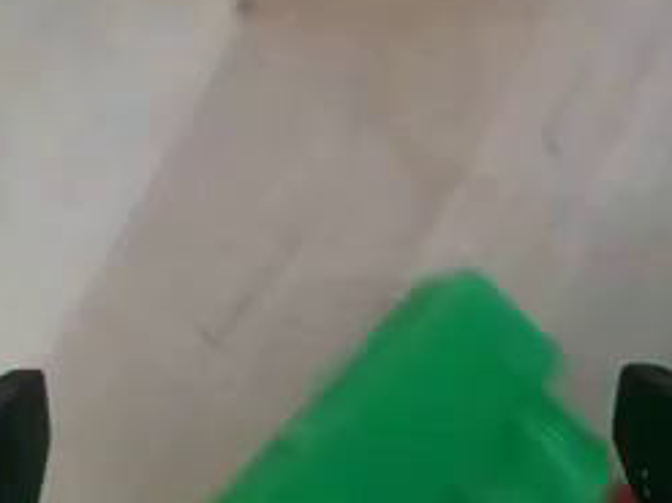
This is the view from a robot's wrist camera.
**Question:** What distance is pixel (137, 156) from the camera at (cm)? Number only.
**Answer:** 15.7

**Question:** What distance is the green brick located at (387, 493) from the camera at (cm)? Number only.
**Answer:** 12.6

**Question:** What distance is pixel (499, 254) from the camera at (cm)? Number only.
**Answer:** 15.5

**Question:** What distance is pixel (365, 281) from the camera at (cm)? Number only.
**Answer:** 15.4

